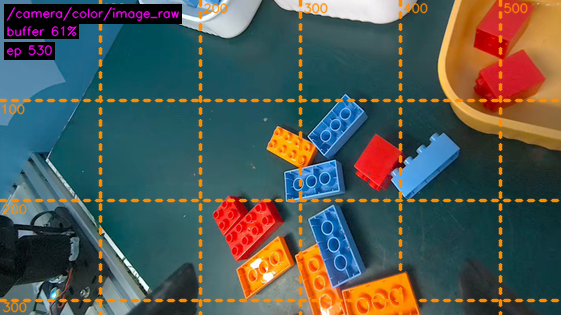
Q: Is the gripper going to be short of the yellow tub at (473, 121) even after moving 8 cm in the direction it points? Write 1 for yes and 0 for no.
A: 1
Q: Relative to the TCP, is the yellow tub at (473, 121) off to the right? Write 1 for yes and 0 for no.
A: 1
